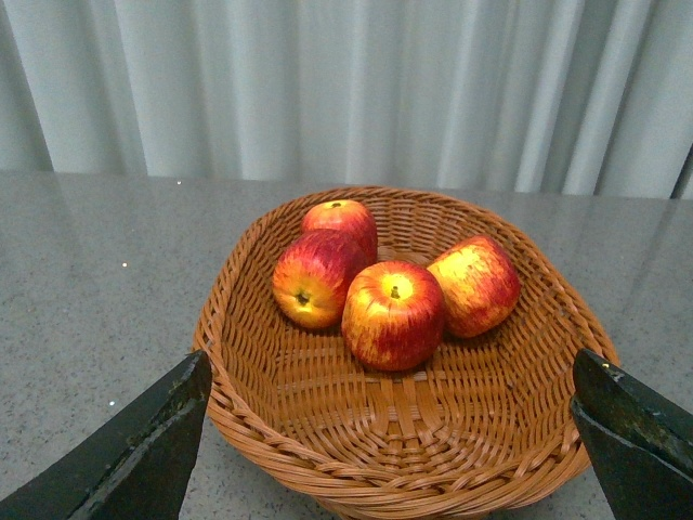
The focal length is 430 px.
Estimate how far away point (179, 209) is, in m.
0.560
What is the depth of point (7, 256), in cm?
44.4
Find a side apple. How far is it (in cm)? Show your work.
Location: (316, 270)
Endpoints: (293, 320), (338, 231)
Size in the image = sqrt((338 - 293)^2 + (320 - 231)^2) = 100 px
True size: about 7.3 cm
Distance from the camera = focal length * true size / size in the image = 430 * 7.3 / 100 = 31.4 cm
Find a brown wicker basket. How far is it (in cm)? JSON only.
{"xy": [468, 436], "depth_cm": 24.9}
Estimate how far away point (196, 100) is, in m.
0.638
